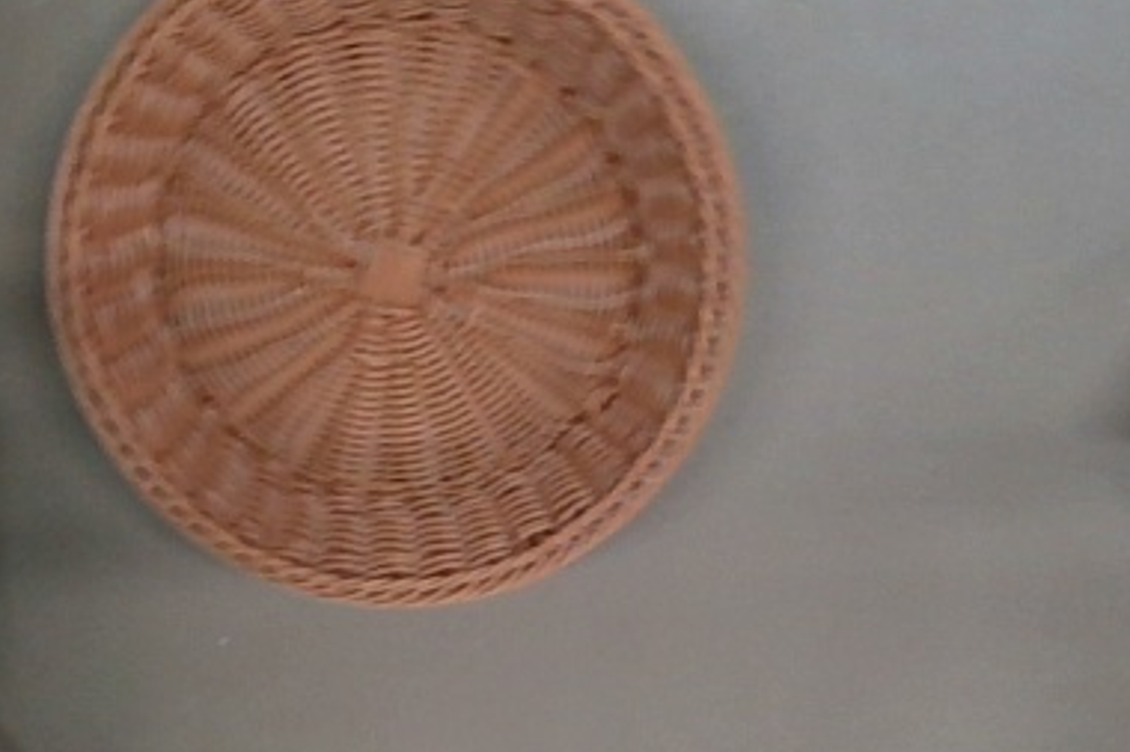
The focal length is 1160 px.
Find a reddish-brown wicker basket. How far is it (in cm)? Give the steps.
Location: (396, 263)
Edges: (49, 255), (741, 255)
Span in the image = 741 − 49 = 692 px
Physical span ≈ 29.3 cm
Depth = focal length × physical span / span in the image = 1160 × 29.3 / 692 = 49.1 cm
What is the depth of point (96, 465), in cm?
58.0
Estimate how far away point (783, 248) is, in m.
0.536
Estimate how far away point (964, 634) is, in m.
0.598
